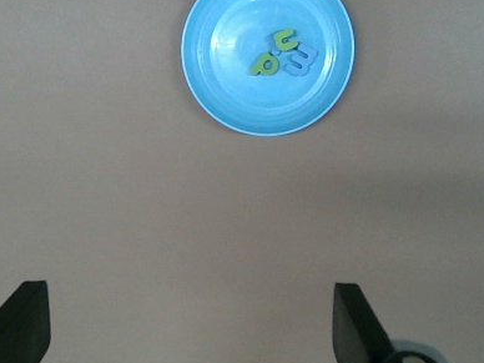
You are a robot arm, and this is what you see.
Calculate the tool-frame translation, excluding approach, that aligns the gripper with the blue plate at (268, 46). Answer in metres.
It's 0.066 metres right and 0.122 metres up.

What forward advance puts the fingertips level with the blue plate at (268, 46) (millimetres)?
The blue plate at (268, 46): 425 millimetres.

